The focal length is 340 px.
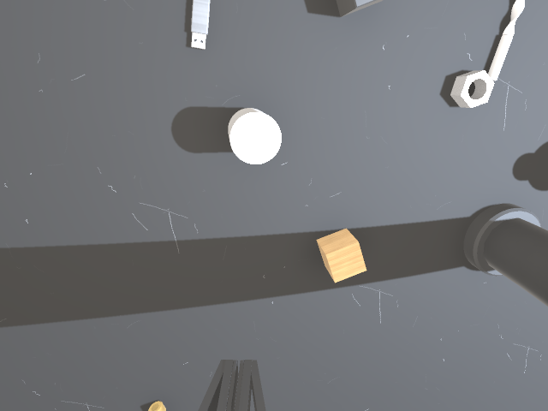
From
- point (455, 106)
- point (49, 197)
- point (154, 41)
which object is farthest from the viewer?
point (455, 106)

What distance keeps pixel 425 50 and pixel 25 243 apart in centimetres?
44.4

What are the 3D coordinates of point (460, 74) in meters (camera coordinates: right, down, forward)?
(0.193, -0.136, 0.355)

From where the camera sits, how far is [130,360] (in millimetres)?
406

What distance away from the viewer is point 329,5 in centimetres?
31.5

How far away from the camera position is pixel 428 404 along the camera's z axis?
510 mm

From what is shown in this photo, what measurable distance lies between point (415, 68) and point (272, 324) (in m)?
0.327

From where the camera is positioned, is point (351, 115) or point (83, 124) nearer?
point (83, 124)

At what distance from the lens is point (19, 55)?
0.957ft

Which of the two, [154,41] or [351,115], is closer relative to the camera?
[154,41]

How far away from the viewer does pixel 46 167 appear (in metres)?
0.324

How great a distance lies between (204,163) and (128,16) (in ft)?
0.464

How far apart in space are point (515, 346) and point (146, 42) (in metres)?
0.610

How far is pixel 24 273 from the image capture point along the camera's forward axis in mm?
353

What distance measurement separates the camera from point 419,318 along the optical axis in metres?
0.454

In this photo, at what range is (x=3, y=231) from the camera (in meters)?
0.337

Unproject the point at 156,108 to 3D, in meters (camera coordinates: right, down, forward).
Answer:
(-0.110, -0.091, 0.321)
